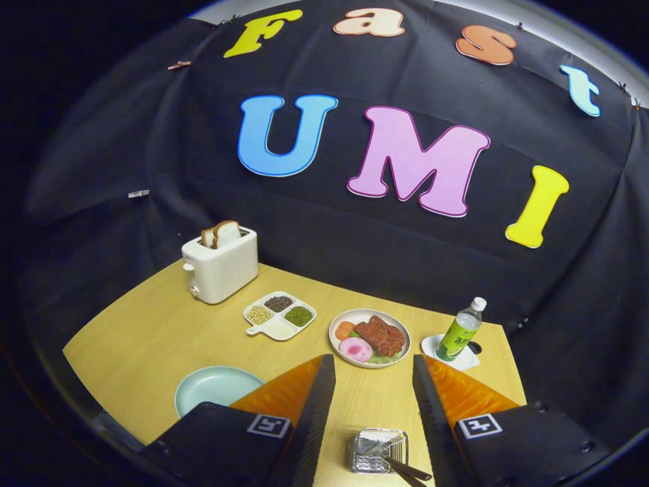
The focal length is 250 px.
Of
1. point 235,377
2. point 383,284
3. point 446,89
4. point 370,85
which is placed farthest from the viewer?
point 383,284

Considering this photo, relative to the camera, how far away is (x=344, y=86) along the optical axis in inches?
21.59

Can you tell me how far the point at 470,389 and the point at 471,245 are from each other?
63.7cm

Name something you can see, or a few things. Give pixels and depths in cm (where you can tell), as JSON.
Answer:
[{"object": "wire cutlery holder", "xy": [373, 459]}, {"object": "pale green plate", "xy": [211, 386], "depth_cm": 35.6}, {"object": "white coaster", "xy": [467, 362], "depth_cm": 44.3}, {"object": "wooden table", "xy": [140, 336]}, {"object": "white toaster", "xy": [220, 266], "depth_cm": 59.6}]

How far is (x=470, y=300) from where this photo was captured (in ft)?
2.192

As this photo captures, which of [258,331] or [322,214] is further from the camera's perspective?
[322,214]

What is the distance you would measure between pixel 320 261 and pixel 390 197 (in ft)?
1.031

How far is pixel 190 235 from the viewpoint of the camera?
934mm

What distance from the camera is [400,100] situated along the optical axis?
522 mm

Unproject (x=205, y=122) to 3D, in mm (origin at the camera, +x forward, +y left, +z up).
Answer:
(718, 466, 505)

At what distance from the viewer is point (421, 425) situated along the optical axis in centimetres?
30.0

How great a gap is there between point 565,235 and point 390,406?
746 mm

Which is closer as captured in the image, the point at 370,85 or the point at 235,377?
the point at 235,377

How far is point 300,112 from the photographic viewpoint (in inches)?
24.06

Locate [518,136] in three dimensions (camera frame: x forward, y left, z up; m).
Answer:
(0.446, -0.486, 0.355)

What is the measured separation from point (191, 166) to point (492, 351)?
1.214 metres

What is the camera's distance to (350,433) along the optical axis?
11.72 inches

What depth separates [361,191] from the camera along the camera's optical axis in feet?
2.128
